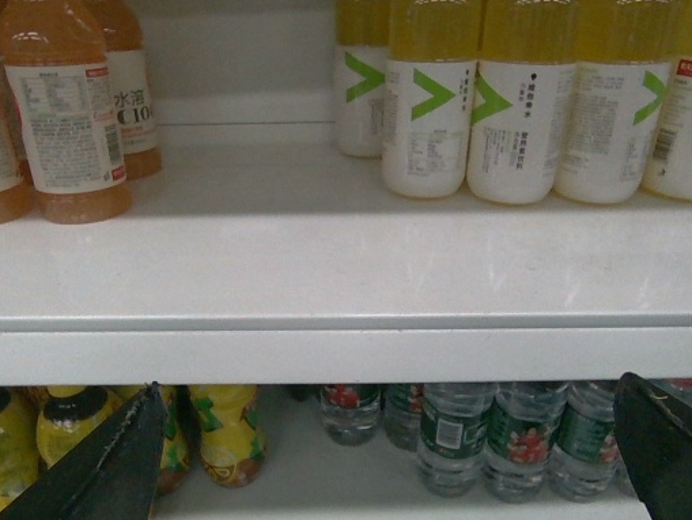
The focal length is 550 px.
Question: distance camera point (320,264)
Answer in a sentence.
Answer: It's roughly 33.4 centimetres from the lens.

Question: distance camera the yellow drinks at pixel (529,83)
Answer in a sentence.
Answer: It's roughly 37.1 centimetres from the lens.

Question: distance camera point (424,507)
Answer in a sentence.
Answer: It's roughly 53.0 centimetres from the lens.

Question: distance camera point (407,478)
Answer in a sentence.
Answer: It's roughly 56.1 centimetres from the lens.

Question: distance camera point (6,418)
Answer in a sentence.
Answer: It's roughly 40.3 centimetres from the lens.

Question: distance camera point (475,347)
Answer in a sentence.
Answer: It's roughly 28.4 centimetres from the lens.

